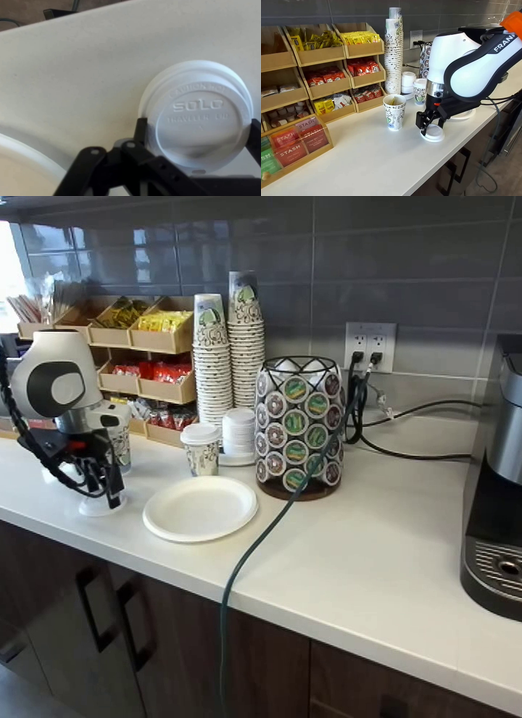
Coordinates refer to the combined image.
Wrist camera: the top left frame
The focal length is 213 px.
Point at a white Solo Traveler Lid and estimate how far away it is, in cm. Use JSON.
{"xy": [198, 116], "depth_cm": 14.9}
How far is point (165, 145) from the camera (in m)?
0.158
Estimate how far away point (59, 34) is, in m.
0.146
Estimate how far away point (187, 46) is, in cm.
15.0
